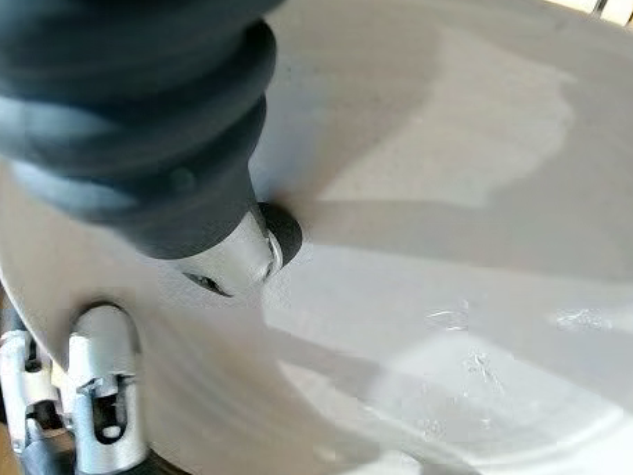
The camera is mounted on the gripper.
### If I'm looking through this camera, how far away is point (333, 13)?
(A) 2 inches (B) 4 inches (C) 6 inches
B

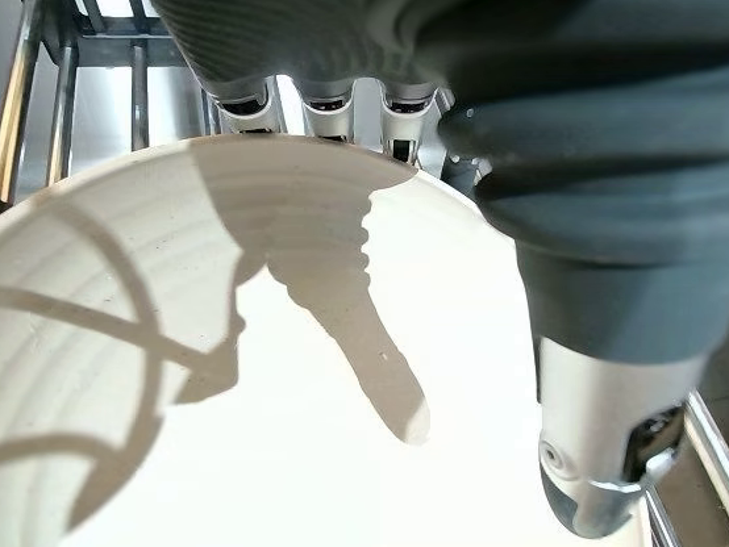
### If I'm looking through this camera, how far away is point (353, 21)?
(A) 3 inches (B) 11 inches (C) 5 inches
A

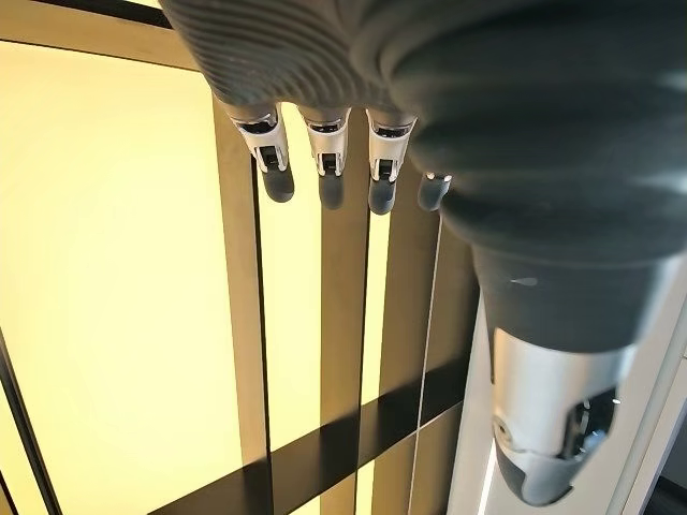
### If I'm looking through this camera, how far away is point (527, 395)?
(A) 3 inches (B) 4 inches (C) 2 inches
A

